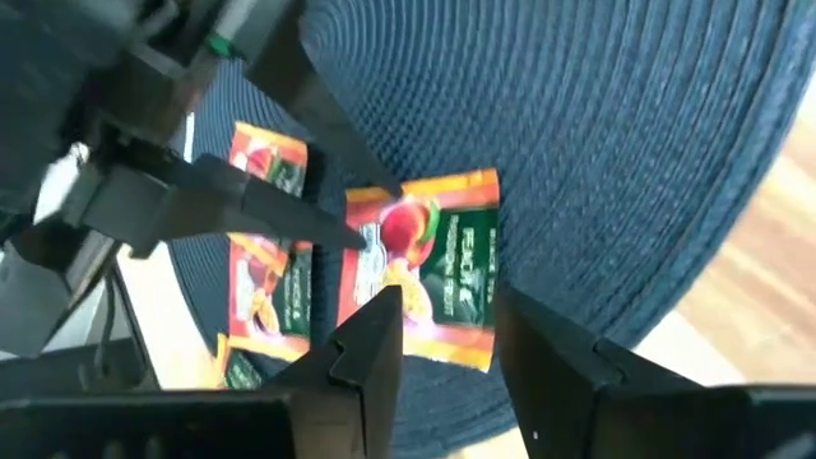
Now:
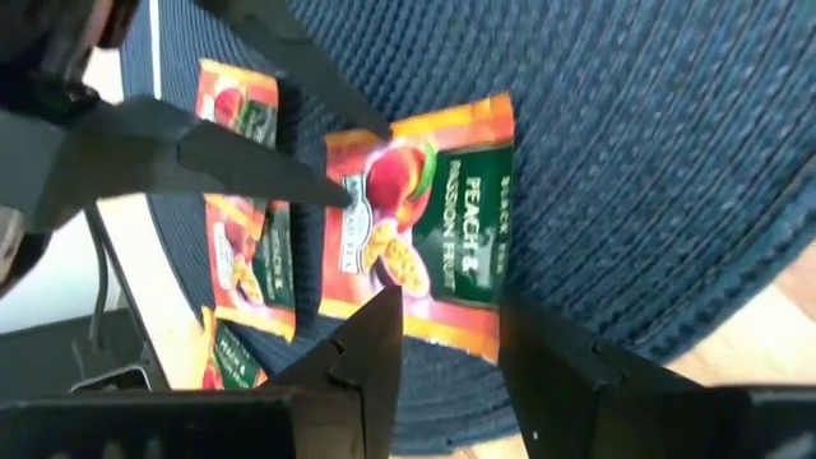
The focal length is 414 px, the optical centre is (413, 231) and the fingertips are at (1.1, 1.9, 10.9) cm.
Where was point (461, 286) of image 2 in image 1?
[458, 313]
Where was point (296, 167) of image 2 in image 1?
[324, 216]
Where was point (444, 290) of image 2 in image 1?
[444, 316]
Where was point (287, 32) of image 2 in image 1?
[333, 118]
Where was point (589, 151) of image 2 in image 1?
[552, 210]
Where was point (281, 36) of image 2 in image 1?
[328, 121]
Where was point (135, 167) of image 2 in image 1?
[215, 214]
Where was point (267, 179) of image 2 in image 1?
[302, 224]
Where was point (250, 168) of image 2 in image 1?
[291, 216]
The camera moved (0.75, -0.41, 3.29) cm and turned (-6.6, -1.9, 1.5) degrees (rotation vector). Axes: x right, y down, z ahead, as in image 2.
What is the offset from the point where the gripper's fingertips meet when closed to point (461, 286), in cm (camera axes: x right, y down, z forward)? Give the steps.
In image 1: (458, 313)
Lens distortion: small
With the camera's turn undone = (458, 313) rotated by (6.6, 1.9, -1.5) degrees = (473, 263)
Disparity in y = 263 - 286 = -23 px
Pixels from centre = 263 - 231 = 32 px
Depth = (focal length · move down - pixels from centre · move ahead) / disparity = (414 · (-0.41) - 32 · 3.29) / (-23) = (-169.74 - 105.28) / (-23) = -275.02 / (-23) = 12.0 cm
Right of the camera = (x - centre x) · depth / focal length = (461 - 413) · 12.0 / 414 = 1.4 cm
Down from the camera = (y - centre y) · depth / focal length = (286 - 231) · 12.0 / 414 = 1.6 cm
Offset = (right, down, depth) - fingertips = (1.4, 1.6, 12.0) - (1.1, 1.9, 10.9) = (0.3, -0.3, 1.1) cm
Is that point where the fingertips would close? maybe
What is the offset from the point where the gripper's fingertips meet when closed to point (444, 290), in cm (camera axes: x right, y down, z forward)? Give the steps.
In image 1: (444, 316)
Lens distortion: small
With the camera's turn undone = (444, 316) rotated by (6.6, 1.9, -1.5) degrees = (459, 266)
Disparity in y = 266 - 290 = -24 px
Pixels from centre = 266 - 231 = 35 px
Depth = (focal length · move down - pixels from centre · move ahead) / disparity = (414 · (-0.41) - 35 · 3.29) / (-24) = (-169.74 - 115.15) / (-24) = -284.89 / (-24) = 11.9 cm
Right of the camera = (x - centre x) · depth / focal length = (444 - 413) · 11.9 / 414 = 0.9 cm
Down from the camera = (y - centre y) · depth / focal length = (290 - 231) · 11.9 / 414 = 1.7 cm
Offset = (right, down, depth) - fingertips = (0.9, 1.7, 11.9) - (1.1, 1.9, 10.9) = (-0.2, -0.2, 1.0) cm
Is that point where the fingertips would close? maybe
